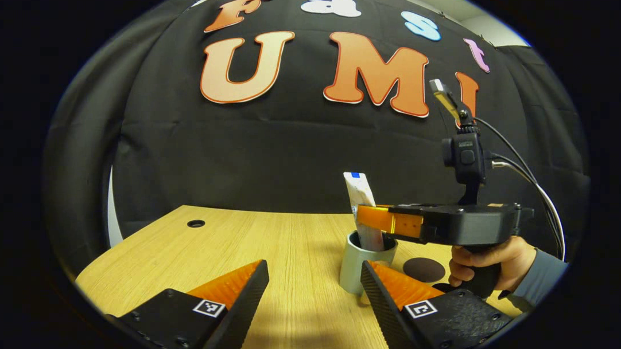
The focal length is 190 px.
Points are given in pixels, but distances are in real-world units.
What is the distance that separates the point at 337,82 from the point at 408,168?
1.370 feet

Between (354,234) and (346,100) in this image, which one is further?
(346,100)

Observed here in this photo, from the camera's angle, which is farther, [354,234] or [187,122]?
[187,122]

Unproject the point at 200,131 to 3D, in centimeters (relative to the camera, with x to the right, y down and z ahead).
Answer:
(-36.6, -16.7, 51.9)

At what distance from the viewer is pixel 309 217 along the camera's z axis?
1.923 feet

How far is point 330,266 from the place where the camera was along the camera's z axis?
325 millimetres

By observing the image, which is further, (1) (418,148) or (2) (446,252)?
(1) (418,148)

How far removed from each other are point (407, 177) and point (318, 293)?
21.40 inches

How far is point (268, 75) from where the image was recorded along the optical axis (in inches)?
19.09

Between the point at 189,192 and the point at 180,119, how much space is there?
307 millimetres

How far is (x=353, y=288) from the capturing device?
0.237 m

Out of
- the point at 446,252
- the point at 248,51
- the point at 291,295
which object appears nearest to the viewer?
the point at 291,295

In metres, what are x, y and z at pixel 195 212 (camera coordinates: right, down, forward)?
(-0.398, 0.145, 0.534)

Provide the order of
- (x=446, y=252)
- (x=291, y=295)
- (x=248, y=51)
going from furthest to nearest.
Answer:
(x=248, y=51)
(x=446, y=252)
(x=291, y=295)

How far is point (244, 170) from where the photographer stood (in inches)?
22.38

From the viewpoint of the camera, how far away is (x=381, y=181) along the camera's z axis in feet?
1.990

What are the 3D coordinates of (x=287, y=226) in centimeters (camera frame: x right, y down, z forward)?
(-6.7, 17.2, 51.2)

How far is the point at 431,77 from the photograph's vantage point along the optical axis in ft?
1.636

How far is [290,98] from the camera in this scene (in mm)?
513

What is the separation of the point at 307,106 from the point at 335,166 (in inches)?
9.06

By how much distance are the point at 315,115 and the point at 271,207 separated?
14.69 inches

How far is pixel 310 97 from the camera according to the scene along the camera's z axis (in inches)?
20.27

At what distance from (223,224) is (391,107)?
2.217ft
